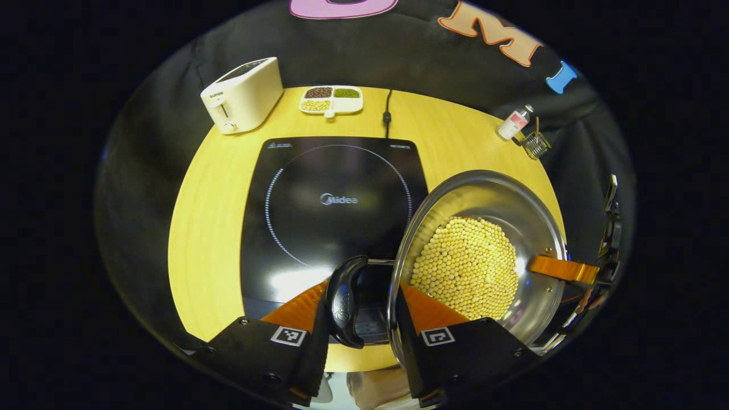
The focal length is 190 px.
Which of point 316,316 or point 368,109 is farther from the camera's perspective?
point 368,109

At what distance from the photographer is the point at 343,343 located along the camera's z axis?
0.088 meters

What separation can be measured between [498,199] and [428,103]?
0.434 m

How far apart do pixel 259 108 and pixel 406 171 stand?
1.130 feet

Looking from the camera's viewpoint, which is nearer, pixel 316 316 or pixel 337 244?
pixel 316 316

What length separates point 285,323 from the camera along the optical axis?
74mm

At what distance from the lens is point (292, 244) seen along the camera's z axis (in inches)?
8.15

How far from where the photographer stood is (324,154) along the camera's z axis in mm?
259

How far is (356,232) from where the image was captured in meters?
0.223

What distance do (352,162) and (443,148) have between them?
23.7 centimetres

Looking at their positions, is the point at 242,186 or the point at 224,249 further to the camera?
the point at 242,186

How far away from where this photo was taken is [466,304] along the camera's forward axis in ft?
0.516

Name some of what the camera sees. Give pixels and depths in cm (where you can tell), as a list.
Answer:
- wire basket (535, 144)
- black induction cooktop (336, 199): 23.6 cm
- wooden table (211, 228): 23.4 cm
- bottle (515, 121)
- power cord (387, 114)
- steel pot (490, 193): 17.2 cm

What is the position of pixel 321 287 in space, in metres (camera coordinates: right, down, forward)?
(-0.033, 0.067, 0.124)

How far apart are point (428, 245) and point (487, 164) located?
1.150 ft

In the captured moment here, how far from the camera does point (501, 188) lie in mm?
161

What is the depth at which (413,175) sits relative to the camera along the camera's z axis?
269mm

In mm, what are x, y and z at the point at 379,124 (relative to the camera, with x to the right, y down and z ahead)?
(33, -217, 368)
